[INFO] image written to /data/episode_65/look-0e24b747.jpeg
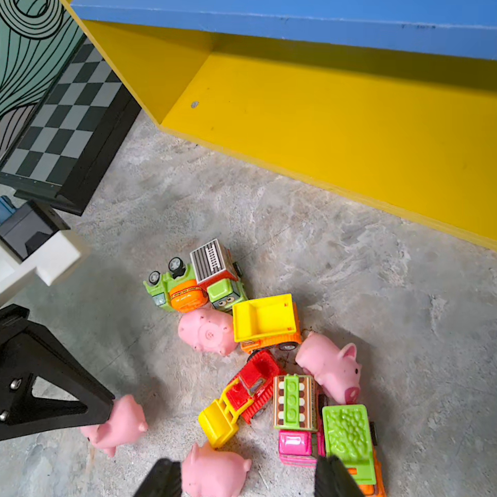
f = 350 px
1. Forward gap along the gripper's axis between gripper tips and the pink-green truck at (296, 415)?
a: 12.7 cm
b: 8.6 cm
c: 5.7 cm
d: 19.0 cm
b
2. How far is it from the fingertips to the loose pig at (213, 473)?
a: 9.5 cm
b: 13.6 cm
b
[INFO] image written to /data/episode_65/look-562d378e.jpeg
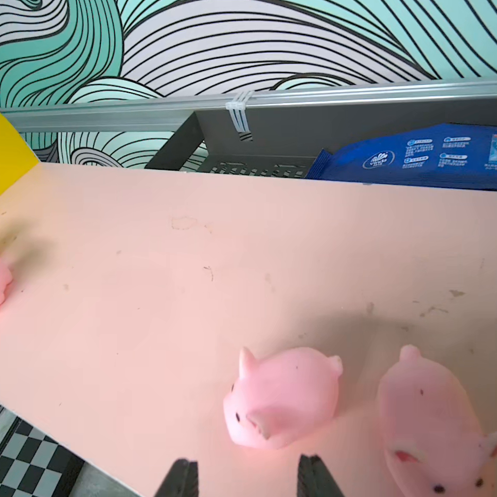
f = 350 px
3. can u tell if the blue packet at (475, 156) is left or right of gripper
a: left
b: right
b
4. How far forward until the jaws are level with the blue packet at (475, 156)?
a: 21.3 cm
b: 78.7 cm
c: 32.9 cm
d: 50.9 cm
a
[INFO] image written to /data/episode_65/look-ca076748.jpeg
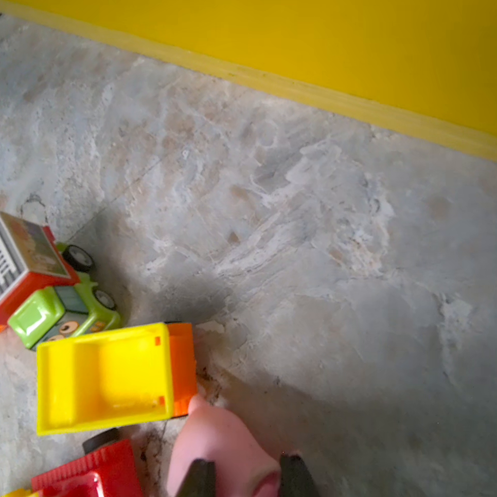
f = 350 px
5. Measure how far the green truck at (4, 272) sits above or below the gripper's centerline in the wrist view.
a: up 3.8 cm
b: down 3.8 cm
a
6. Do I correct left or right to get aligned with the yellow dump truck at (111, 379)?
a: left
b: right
a
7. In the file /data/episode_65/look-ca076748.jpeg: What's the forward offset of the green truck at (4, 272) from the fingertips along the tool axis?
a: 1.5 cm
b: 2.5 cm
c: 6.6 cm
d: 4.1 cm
d
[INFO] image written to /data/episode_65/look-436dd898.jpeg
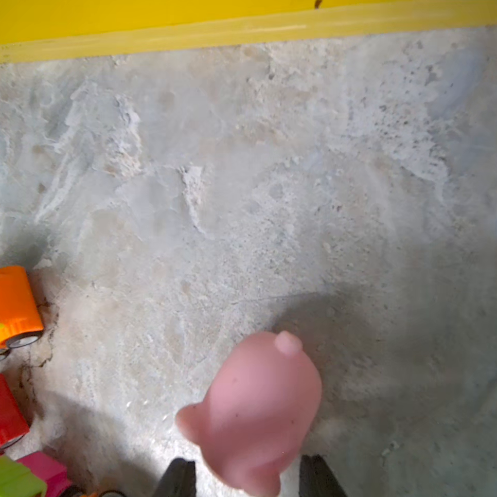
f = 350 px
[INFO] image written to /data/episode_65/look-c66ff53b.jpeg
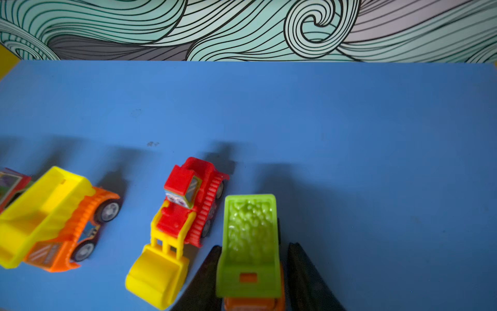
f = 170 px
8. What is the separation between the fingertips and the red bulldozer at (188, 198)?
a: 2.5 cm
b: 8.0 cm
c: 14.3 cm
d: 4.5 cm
d
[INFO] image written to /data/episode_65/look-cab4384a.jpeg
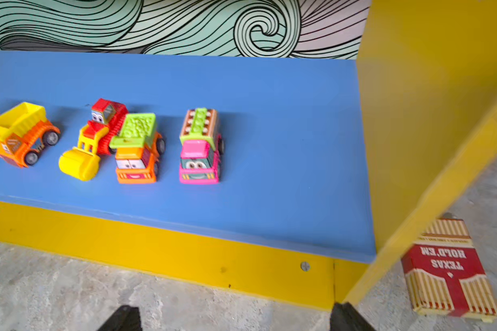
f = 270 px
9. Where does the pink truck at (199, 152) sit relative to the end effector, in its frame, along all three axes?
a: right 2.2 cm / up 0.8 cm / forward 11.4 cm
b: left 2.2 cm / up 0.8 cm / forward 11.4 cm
b
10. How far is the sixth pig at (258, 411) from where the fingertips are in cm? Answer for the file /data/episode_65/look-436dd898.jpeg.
1.9 cm.
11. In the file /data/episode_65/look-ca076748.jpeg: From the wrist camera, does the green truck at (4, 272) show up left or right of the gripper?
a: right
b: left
b
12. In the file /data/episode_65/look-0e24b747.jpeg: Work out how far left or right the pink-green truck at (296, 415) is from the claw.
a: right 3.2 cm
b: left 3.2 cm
a
